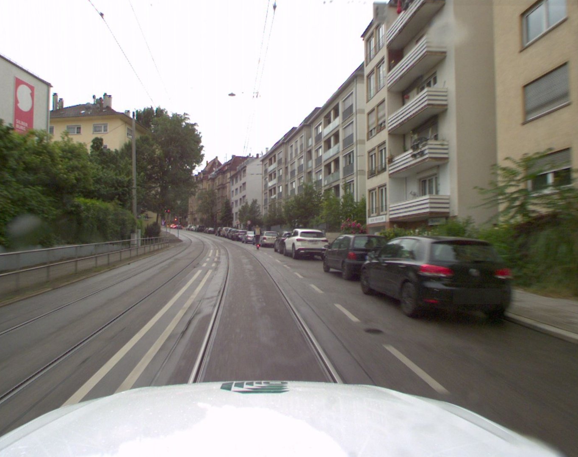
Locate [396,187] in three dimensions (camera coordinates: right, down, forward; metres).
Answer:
(6.63, -2.54, 26.64)

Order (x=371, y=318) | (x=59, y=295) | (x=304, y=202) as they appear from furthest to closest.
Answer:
(x=304, y=202), (x=59, y=295), (x=371, y=318)

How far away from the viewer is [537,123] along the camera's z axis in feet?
52.2

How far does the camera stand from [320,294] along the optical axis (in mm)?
9506

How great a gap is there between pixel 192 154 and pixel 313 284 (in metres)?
52.4

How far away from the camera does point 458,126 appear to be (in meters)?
21.2

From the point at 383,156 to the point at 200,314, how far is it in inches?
899

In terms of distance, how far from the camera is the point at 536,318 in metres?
7.25

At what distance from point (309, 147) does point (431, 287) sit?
48.7m

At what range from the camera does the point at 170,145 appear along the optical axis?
183 ft

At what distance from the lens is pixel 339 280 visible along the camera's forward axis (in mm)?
12300

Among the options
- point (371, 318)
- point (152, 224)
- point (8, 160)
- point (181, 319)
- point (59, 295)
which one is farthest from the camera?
point (152, 224)

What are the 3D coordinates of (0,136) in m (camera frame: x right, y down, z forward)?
(-9.06, -2.84, 11.98)

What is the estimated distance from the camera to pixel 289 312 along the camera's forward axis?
24.3 feet

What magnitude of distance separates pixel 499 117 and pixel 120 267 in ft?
55.0

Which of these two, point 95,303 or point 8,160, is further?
point 8,160

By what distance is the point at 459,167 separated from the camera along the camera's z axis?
2112cm

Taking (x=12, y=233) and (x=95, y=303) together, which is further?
(x=12, y=233)

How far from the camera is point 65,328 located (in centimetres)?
622

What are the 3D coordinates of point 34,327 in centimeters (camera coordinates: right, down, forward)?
(-410, 157, 623)

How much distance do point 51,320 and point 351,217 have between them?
31.6m

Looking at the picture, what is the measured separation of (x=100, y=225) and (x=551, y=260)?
2132cm

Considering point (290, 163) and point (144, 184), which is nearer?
point (144, 184)
